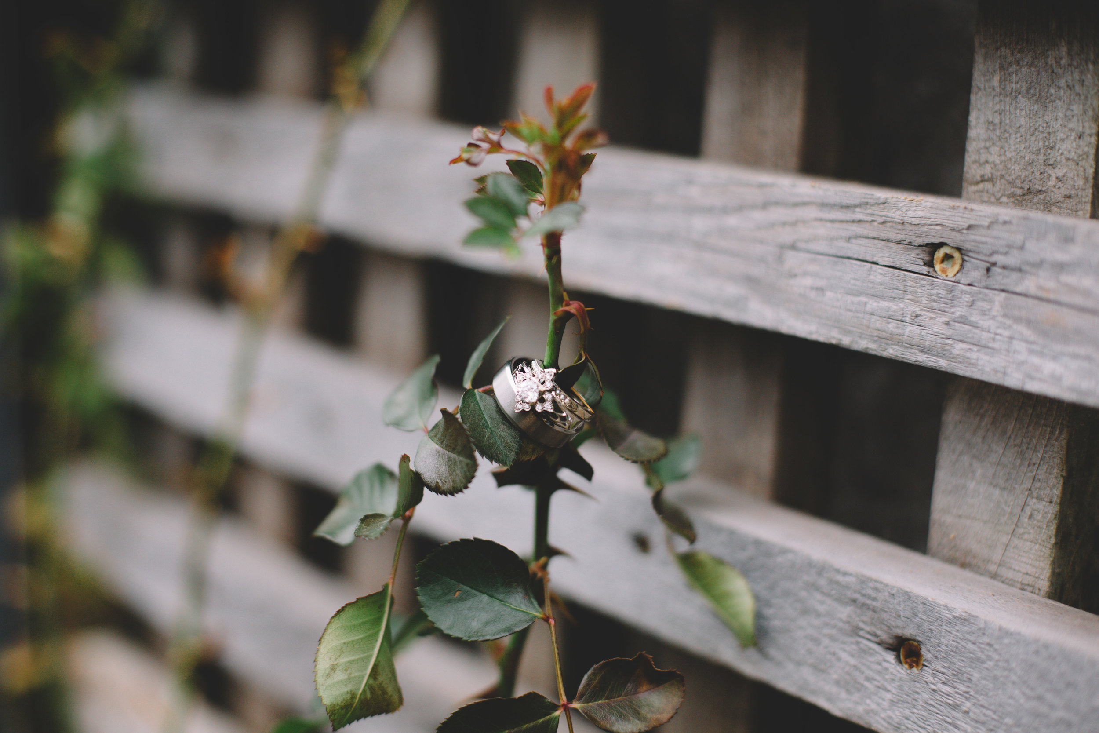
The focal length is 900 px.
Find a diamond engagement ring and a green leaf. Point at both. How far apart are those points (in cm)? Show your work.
Diamond engagement ring: at (540, 402), depth ≈ 20.2 cm
Green leaf: at (476, 590), depth ≈ 21.0 cm
Offset across the image ≈ 4.6 cm
Depth offset = 21.0 − 20.2 = 0.8 cm
Straight-line distance = √(offset across the image² + depth offset²) = √(4.6² + 0.8²) = 4.7 cm
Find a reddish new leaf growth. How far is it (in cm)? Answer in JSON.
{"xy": [546, 144], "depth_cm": 19.3}
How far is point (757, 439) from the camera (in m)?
0.288
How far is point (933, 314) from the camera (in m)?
0.227
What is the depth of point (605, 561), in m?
0.301
